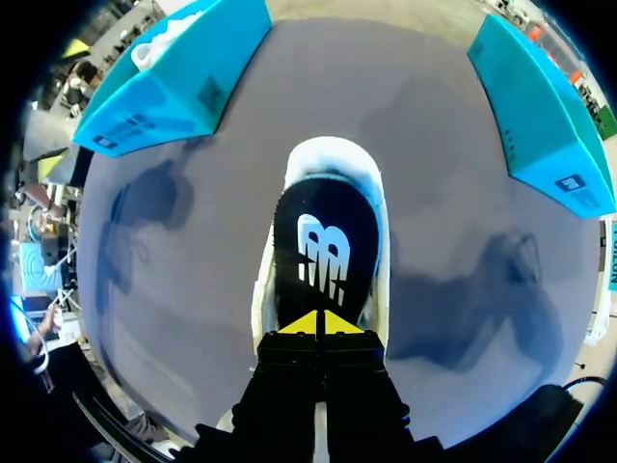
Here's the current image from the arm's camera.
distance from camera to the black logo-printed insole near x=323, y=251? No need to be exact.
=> Looks like 10 cm.
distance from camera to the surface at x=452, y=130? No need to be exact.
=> Looks like 19 cm.
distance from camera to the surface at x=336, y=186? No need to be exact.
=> Looks like 9 cm.
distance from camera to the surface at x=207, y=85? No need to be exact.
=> Looks like 16 cm.
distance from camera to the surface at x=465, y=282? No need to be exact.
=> Looks like 18 cm.
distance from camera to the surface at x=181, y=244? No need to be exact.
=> Looks like 21 cm.
